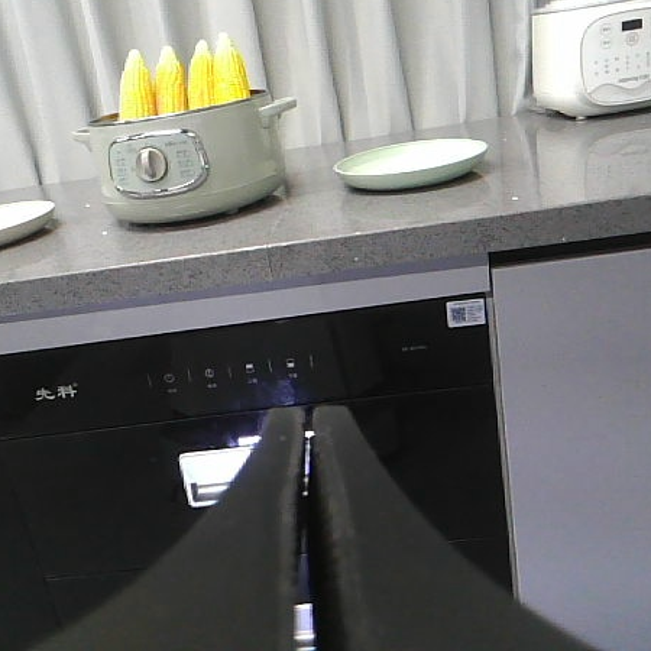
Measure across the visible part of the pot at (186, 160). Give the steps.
Actual size ≈ 22.4 cm
Opposite edges: (100, 175), (278, 145)
Size in pixels = √((278 - 100)² + (175 - 145)²) = 181 px
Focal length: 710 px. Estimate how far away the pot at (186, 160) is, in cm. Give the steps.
Distance = focal length · actual size / size in pixels = 710 · 22.4 / 181 = 87.9 cm
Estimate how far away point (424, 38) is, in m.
1.283
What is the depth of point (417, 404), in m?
0.816
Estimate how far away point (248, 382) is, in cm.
81.9
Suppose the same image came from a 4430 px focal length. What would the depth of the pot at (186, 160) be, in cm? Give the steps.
Distance = focal length · actual size / size in pixels = 4430 · 22.4 / 181 = 548.2 cm
